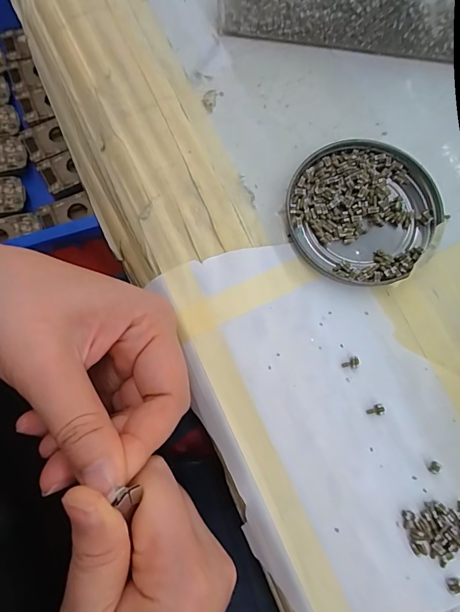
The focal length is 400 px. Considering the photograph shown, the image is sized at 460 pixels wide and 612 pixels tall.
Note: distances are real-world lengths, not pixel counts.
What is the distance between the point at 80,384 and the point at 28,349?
0.023 meters

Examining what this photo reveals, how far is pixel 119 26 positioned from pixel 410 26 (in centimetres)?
16.6

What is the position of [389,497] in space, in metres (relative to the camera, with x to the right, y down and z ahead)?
(0.074, 0.088, 0.184)

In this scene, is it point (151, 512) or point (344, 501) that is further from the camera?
point (344, 501)

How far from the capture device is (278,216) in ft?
0.707

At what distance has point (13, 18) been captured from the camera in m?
0.557

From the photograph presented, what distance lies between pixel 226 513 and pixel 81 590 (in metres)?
0.231

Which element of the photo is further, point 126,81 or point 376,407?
point 126,81

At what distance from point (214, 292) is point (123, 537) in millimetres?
112

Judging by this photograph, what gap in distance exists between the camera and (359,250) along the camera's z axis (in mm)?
212

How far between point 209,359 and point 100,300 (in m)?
0.060

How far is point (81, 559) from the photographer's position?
0.135m

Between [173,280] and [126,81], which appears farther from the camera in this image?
[126,81]

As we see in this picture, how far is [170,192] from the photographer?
20.9 cm

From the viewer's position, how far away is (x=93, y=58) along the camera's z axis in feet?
0.748

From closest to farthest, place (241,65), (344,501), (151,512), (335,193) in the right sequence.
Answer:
(151,512) < (344,501) < (335,193) < (241,65)

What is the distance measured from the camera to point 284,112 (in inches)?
9.08

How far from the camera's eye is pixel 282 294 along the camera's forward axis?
0.205 m

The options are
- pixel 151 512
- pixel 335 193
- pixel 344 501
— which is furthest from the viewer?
pixel 335 193

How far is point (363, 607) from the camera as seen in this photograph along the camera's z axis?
0.565 ft

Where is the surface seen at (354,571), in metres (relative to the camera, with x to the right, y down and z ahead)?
(0.055, 0.117, 0.176)

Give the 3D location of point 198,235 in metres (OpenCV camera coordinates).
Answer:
(-0.016, -0.036, 0.207)

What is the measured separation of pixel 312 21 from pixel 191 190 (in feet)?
0.404
